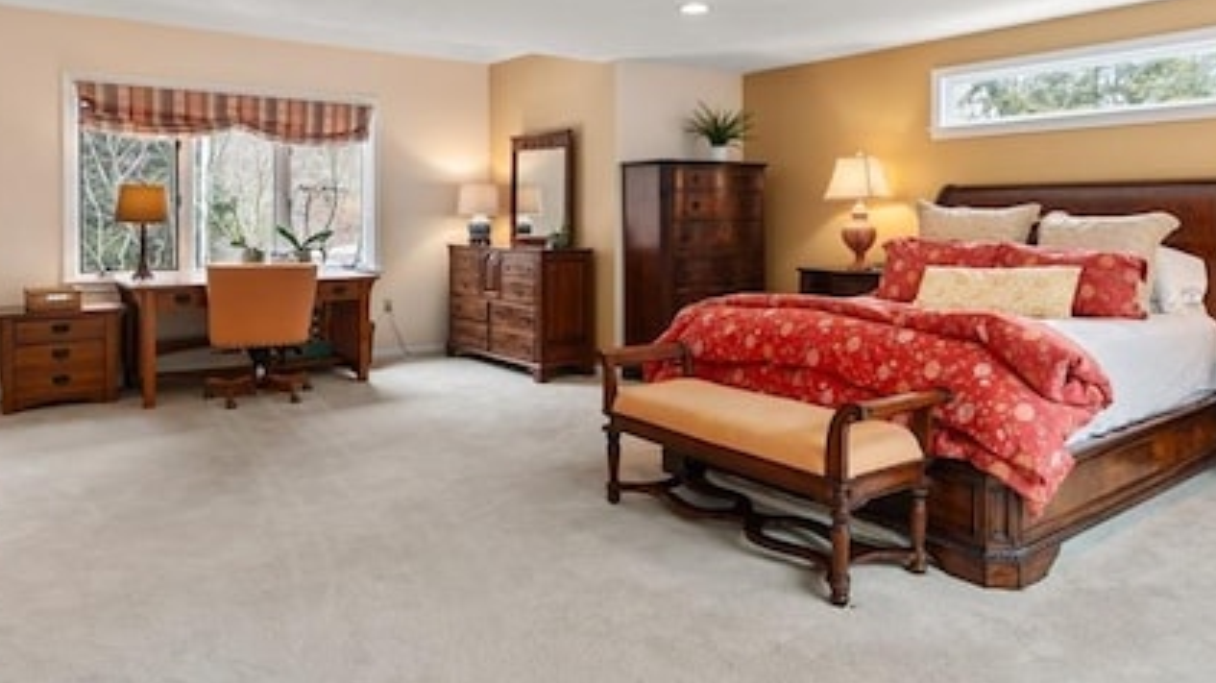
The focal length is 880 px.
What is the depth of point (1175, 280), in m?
4.18
